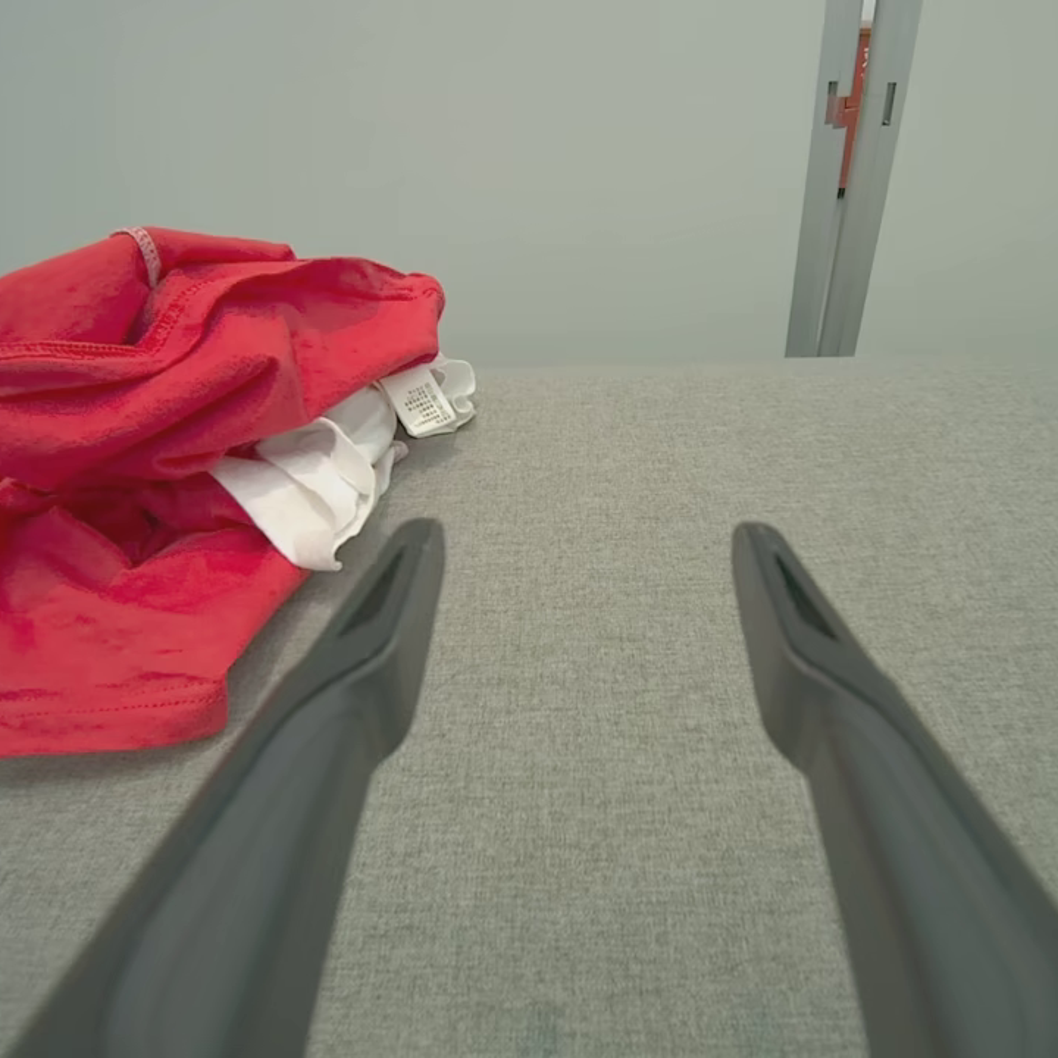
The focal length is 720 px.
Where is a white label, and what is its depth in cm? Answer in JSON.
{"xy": [412, 387], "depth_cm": 34.3}
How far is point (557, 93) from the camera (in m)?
0.640
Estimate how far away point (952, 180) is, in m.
0.665
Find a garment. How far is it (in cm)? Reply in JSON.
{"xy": [163, 347], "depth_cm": 25.5}
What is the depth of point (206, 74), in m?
0.639
